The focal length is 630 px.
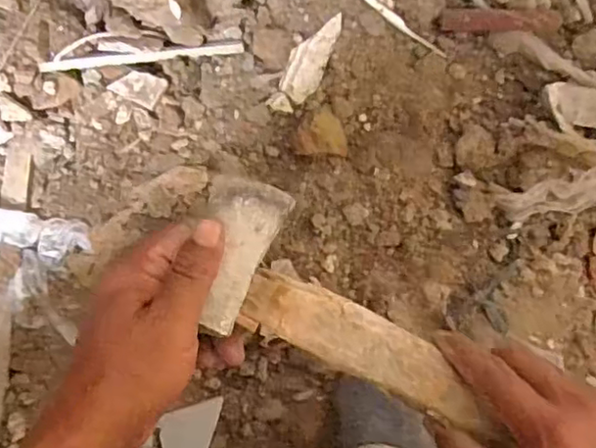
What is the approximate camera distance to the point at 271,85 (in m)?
0.539

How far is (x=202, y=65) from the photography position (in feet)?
1.784

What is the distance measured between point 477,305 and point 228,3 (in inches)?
13.42

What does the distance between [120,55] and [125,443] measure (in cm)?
33.8

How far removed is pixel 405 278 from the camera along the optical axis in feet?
1.837

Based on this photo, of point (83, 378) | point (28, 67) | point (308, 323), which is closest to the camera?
point (83, 378)

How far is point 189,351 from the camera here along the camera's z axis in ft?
1.064

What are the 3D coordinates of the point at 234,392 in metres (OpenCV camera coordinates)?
(-0.056, 0.148, 0.565)

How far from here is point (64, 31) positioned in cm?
53.9

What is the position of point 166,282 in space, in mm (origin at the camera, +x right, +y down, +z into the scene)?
(-67, 30, 329)

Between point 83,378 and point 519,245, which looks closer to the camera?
point 83,378

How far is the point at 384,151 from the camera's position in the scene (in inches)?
22.20

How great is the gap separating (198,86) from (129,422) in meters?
0.313

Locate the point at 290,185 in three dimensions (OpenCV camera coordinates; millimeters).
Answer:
(-6, -33, 549)

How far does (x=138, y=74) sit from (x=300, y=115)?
0.454ft

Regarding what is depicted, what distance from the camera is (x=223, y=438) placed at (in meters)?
0.563

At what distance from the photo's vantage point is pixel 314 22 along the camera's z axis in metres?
0.542

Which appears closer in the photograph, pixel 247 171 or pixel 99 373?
pixel 99 373

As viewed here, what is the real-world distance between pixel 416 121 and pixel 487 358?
28.4 cm

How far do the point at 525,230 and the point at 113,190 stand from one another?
36.0 centimetres

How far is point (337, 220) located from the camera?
544mm

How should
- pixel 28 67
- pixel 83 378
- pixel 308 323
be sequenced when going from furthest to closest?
pixel 28 67
pixel 308 323
pixel 83 378

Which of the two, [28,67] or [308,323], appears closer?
[308,323]
